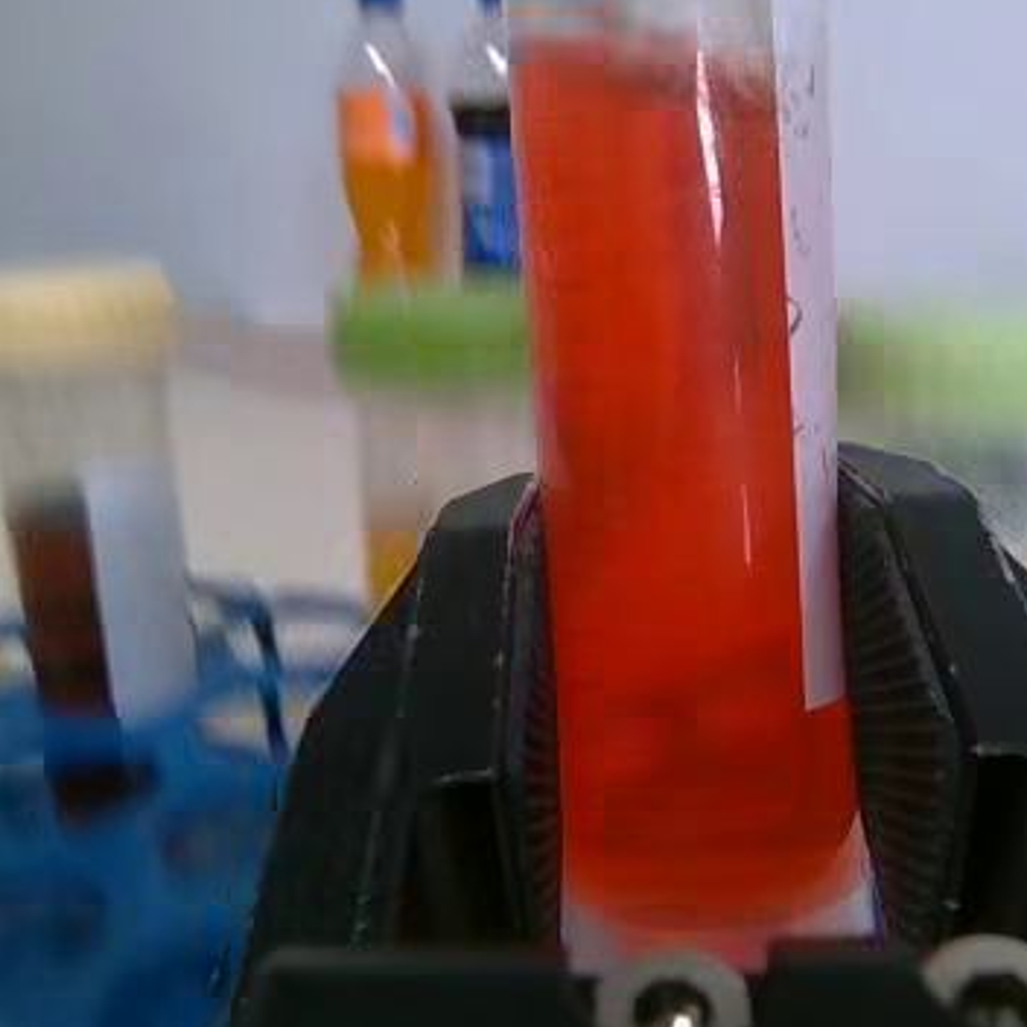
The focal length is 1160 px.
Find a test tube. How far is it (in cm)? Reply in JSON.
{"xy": [68, 345], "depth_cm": 18.8}
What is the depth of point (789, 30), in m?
0.09
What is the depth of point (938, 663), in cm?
7.0
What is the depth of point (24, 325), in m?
0.19
